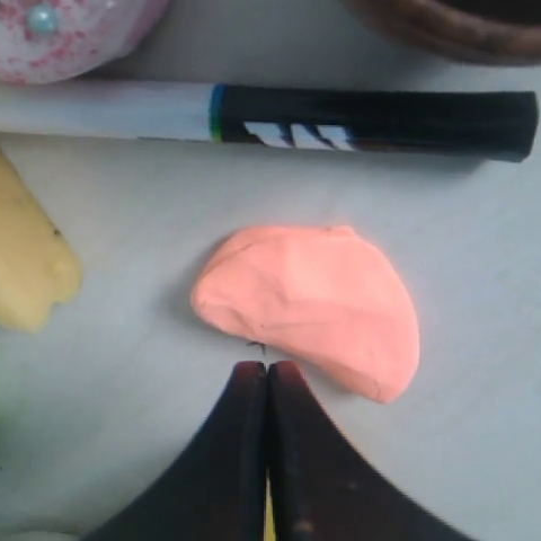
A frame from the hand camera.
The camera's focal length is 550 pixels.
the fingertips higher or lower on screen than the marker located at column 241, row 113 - Lower.
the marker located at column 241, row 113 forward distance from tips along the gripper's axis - 4.1cm.
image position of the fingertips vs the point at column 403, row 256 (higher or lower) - Lower.
